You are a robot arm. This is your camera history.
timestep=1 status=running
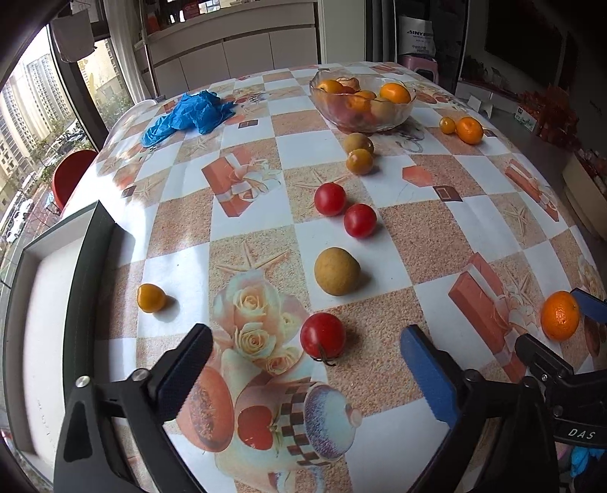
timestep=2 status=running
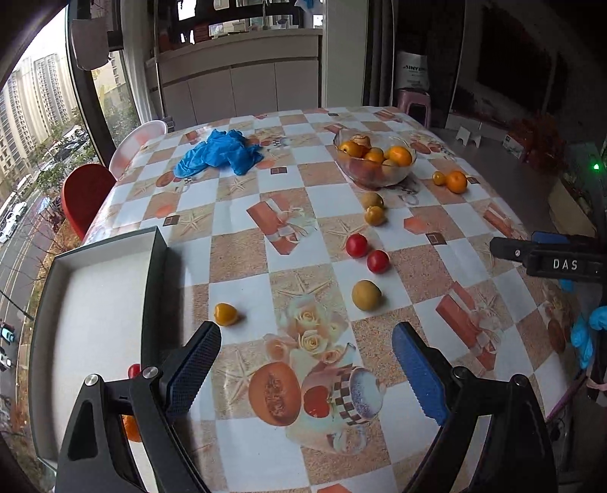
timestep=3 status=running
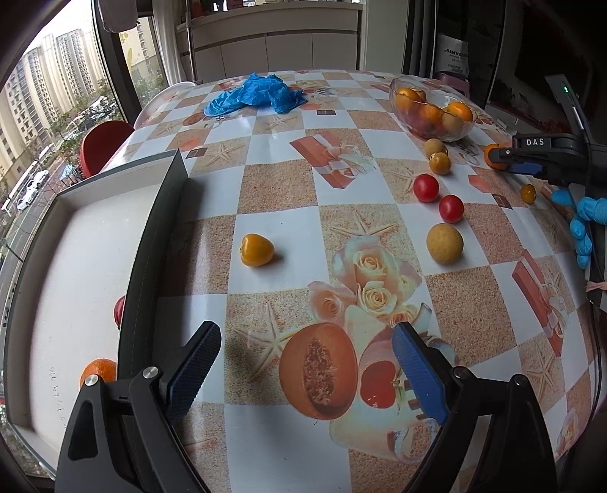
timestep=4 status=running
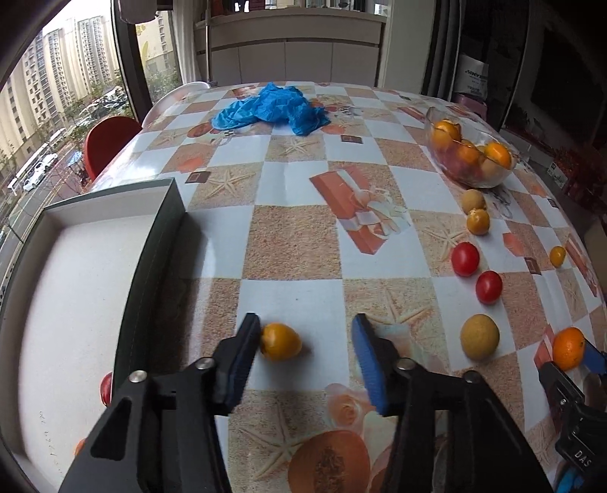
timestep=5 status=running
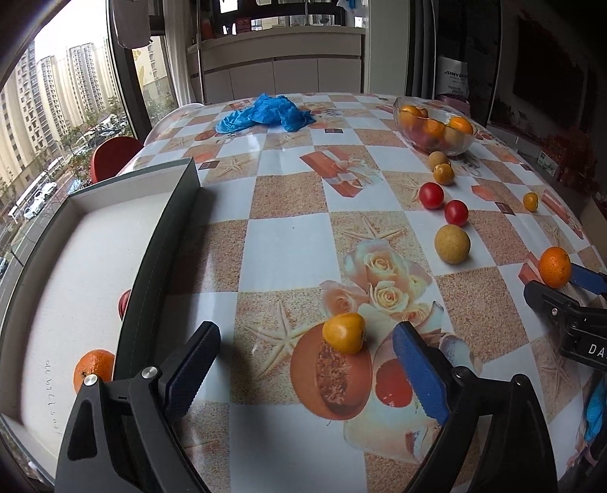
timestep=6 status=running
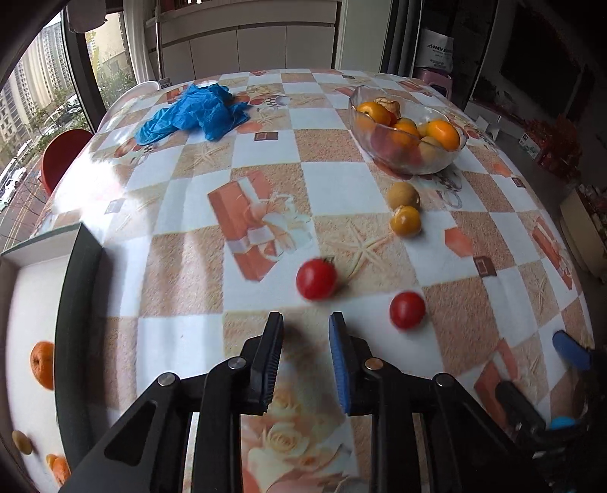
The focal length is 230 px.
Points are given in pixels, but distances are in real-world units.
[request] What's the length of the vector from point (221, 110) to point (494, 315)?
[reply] They're about 0.335 m apart.
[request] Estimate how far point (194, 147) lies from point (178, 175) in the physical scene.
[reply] It's about 0.049 m.
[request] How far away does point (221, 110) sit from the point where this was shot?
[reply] Close to 0.219 m.
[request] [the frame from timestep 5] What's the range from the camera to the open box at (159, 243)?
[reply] 0.134 m.
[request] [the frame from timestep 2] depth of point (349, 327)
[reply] I'd estimate 0.197 m.
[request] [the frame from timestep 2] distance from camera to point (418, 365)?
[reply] Estimated at 0.078 m.
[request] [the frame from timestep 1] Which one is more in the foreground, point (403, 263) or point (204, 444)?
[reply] Point (204, 444) is in front.
